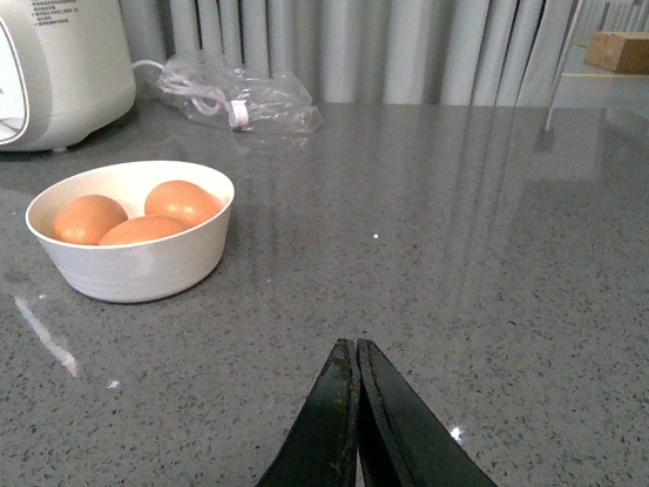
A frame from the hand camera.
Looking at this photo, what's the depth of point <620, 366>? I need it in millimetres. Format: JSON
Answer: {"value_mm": 237}
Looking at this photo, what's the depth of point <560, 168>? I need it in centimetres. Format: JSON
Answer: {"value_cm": 47.5}
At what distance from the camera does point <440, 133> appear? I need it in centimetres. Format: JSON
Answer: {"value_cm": 56.9}
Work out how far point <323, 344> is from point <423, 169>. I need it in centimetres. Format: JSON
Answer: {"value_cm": 27.3}
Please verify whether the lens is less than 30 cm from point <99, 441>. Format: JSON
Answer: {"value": true}
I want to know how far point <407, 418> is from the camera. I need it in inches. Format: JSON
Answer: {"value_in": 2.9}
